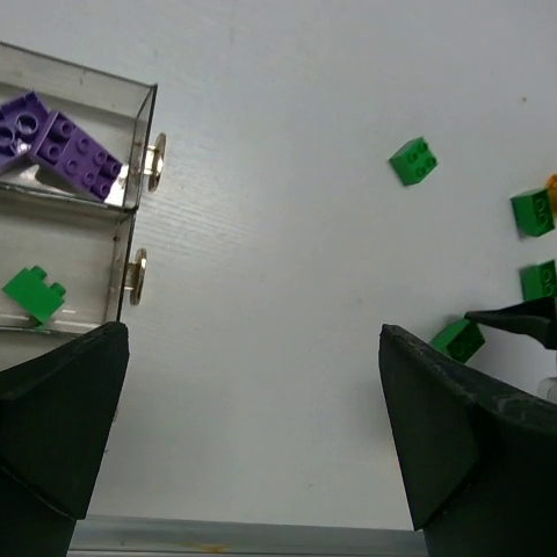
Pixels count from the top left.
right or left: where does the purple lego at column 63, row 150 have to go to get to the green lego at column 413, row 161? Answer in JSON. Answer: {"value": "right"}
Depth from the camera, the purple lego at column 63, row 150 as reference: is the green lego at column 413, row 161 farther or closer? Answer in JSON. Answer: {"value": "farther"}
